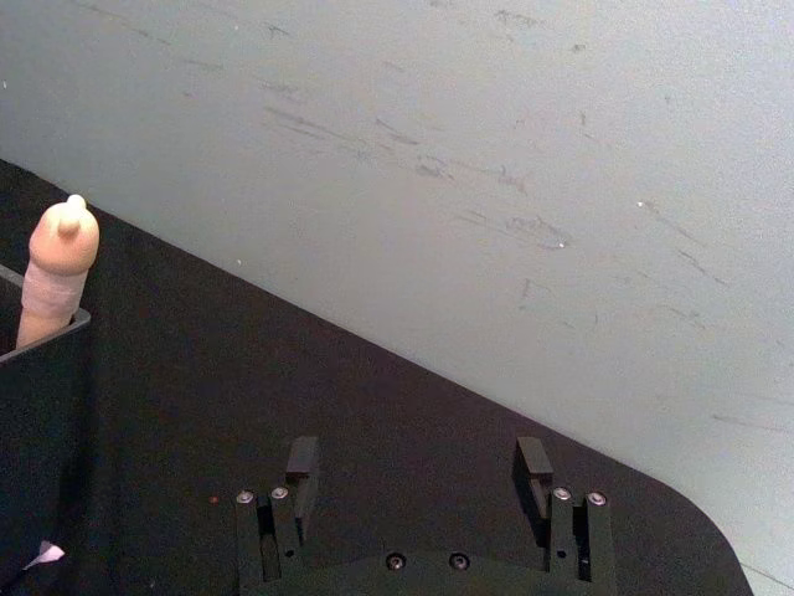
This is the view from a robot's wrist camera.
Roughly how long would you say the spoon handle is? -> ~1.8 in
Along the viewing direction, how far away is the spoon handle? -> ~5.6 in
